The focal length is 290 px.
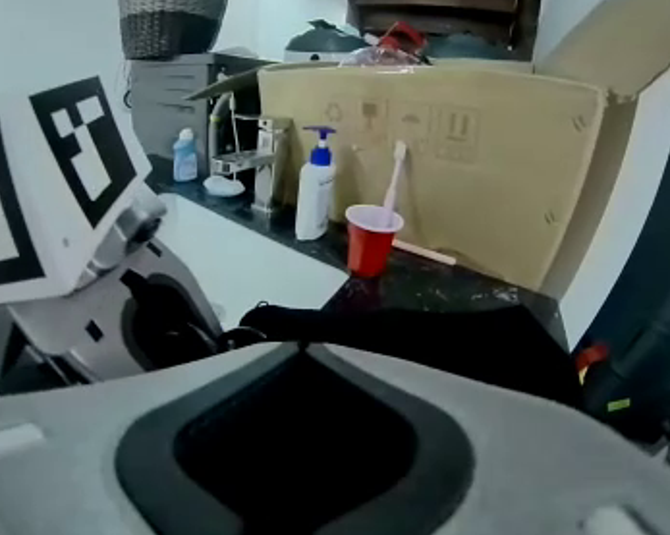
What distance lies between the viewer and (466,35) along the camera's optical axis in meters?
0.96

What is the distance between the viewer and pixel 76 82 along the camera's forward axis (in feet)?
0.23

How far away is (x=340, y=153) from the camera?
16.93 inches

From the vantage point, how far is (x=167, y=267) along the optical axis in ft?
0.56

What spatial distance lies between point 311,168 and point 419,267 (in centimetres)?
21.4

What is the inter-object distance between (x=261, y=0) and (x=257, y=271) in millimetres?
3060

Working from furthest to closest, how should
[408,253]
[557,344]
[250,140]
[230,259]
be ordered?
[250,140] → [408,253] → [230,259] → [557,344]

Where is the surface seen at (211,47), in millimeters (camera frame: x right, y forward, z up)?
(-421, 764, 741)

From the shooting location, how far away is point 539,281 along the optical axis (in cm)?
40.0

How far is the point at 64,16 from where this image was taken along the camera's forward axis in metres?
0.99

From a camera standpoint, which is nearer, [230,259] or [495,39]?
[230,259]

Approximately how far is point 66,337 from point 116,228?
0.174 ft

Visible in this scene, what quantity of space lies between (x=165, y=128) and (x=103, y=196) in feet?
3.14

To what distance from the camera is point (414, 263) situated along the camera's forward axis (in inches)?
17.26

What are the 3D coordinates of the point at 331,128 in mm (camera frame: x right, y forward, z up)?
(-3, 378, 193)

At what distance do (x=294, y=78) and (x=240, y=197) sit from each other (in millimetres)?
254

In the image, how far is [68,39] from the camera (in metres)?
1.11

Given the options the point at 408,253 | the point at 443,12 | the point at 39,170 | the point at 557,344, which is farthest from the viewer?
the point at 443,12

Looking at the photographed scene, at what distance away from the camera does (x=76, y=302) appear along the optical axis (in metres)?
0.10

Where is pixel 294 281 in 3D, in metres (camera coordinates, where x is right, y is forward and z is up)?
(-0.052, 0.382, -0.018)

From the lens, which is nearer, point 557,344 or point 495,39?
point 557,344

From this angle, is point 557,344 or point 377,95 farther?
point 377,95

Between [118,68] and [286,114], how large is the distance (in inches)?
87.22
